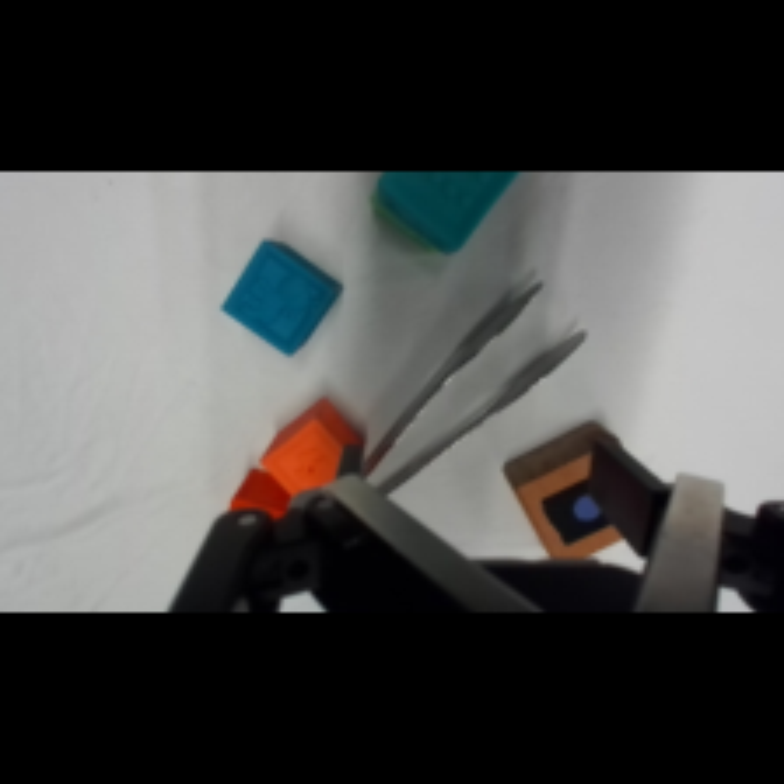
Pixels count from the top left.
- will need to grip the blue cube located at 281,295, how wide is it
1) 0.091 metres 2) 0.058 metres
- 2
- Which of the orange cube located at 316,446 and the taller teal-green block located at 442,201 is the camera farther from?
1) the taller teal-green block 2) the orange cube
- 2
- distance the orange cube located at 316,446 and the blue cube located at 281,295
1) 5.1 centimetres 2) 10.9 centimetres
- 2
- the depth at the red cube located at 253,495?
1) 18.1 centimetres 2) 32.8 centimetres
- 2
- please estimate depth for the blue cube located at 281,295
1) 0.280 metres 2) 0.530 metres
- 1
